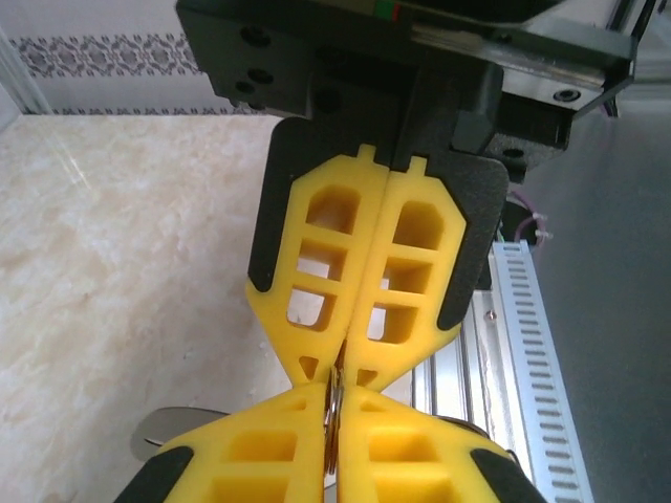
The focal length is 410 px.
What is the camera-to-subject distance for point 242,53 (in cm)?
9.3

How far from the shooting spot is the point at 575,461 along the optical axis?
31.4cm

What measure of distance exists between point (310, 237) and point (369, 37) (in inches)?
1.74

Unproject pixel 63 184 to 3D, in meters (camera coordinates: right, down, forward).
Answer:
(-0.390, -0.103, 0.601)

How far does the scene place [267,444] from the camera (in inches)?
2.90

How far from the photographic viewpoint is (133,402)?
37.3cm

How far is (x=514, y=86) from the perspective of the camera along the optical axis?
0.323 ft

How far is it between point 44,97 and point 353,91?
0.95 meters

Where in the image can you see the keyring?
(333, 403)

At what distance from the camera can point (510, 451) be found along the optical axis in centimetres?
32.1

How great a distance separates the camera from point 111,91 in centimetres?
77.5

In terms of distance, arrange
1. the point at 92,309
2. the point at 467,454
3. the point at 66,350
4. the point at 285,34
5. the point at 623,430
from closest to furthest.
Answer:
the point at 467,454
the point at 285,34
the point at 623,430
the point at 66,350
the point at 92,309

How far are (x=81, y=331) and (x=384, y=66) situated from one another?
0.45 meters

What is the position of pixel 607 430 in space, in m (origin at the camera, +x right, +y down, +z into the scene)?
(0.224, 0.141, 0.327)

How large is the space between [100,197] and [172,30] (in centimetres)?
31.4

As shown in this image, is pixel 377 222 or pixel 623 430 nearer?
pixel 377 222

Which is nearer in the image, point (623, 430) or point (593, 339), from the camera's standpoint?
point (623, 430)

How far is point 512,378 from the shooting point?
1.184ft
